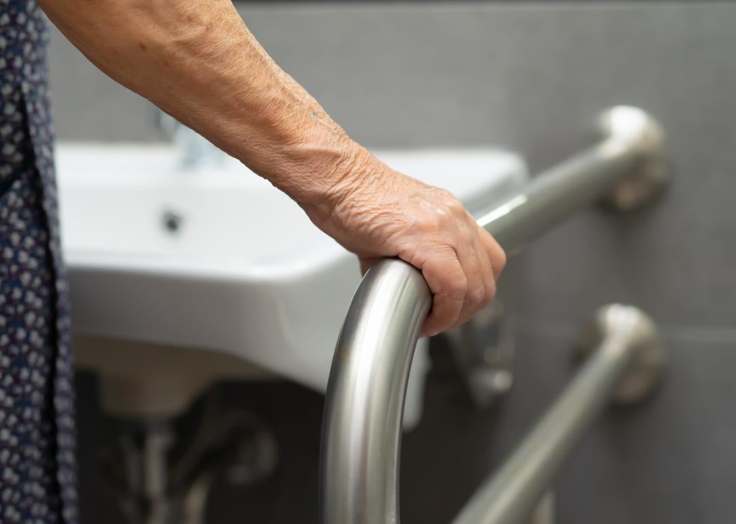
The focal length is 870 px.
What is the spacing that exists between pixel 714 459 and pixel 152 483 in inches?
22.0

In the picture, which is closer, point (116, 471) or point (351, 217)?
point (351, 217)

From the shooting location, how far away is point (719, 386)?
0.88 metres

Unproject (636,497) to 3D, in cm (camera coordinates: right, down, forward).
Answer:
(28, 25, 91)

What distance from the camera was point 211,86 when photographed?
1.11 feet

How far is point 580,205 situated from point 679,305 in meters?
0.35

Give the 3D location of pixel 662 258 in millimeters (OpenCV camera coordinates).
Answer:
(295, -3, 873)

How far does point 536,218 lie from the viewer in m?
0.47

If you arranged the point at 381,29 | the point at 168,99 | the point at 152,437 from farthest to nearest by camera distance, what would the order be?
the point at 381,29 → the point at 152,437 → the point at 168,99

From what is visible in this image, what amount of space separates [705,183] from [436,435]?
1.27 feet

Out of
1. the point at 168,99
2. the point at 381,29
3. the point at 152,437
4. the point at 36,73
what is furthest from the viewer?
the point at 381,29

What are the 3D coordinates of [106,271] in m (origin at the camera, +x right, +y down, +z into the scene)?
(-0.16, 0.01, 0.54)

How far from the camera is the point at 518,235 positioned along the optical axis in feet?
1.45

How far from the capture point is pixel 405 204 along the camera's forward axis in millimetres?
370

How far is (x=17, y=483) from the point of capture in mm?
460

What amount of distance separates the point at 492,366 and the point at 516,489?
1.24 feet

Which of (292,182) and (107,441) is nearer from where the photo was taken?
(292,182)

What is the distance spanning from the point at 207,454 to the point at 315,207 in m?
0.57

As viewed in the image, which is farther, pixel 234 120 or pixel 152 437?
pixel 152 437

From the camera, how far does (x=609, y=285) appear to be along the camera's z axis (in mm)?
890

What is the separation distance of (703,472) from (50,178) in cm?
72

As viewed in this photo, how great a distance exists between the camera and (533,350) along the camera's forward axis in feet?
3.01

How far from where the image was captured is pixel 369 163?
38 cm
